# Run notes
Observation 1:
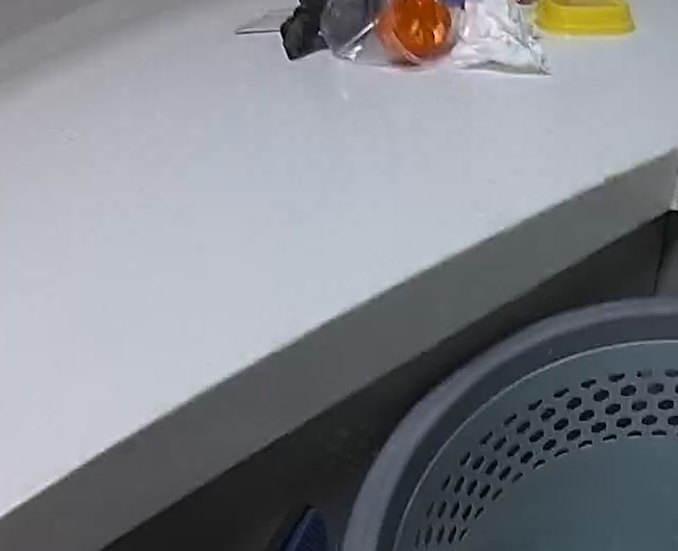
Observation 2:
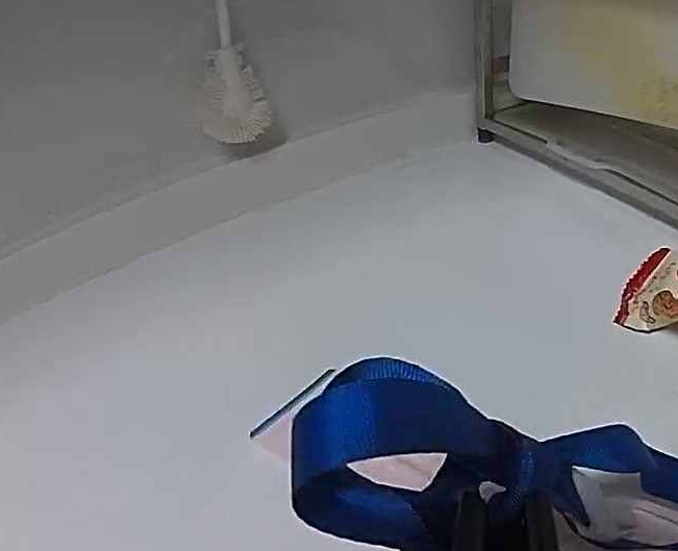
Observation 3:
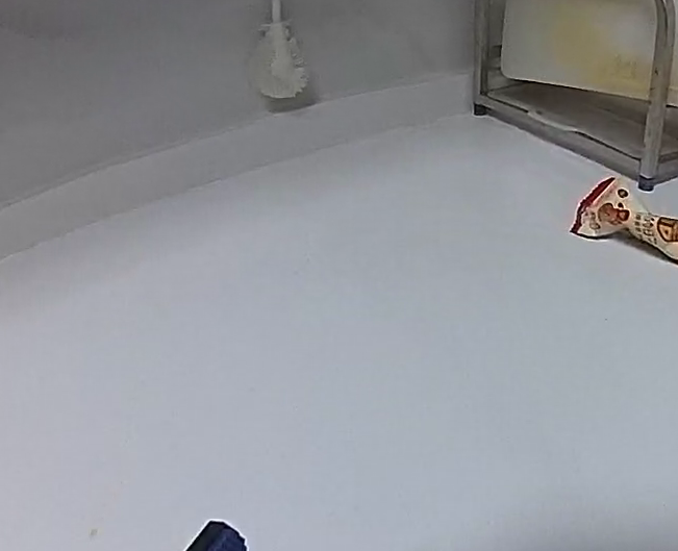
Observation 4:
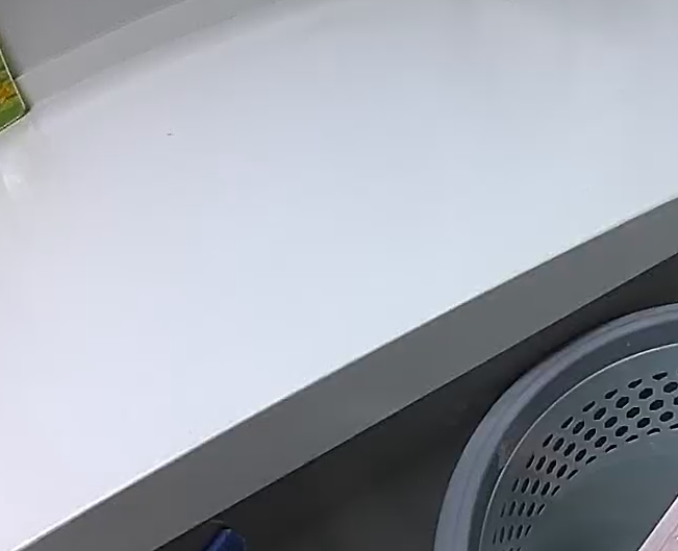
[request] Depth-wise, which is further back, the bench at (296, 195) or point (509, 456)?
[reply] bench at (296, 195)
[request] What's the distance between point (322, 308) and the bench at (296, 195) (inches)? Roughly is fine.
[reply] 4
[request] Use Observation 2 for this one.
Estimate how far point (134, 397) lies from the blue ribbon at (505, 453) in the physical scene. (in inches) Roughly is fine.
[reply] 9
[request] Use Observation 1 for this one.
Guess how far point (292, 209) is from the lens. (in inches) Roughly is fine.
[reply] 10
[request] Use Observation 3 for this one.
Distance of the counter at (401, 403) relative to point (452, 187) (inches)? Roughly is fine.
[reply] 9
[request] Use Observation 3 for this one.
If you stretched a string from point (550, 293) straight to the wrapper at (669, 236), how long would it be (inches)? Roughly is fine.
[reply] 3
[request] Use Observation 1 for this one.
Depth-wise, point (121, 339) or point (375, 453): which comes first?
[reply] point (121, 339)
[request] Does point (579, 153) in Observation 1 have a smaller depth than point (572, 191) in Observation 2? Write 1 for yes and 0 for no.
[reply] 1
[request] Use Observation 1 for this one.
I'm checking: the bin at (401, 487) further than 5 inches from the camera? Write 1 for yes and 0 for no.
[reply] 1
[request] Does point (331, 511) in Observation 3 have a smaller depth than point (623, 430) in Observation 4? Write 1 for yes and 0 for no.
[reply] 1
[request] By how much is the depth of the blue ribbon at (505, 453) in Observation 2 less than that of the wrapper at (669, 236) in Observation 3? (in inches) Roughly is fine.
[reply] 8
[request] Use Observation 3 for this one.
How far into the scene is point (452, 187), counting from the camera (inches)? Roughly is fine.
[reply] 18
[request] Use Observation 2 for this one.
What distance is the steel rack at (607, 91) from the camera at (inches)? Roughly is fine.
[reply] 15
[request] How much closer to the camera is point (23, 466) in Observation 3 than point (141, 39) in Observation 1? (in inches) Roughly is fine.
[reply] 12
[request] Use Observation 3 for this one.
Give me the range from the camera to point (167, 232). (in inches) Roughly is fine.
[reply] 18
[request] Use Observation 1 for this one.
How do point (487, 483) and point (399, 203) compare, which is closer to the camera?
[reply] point (399, 203)
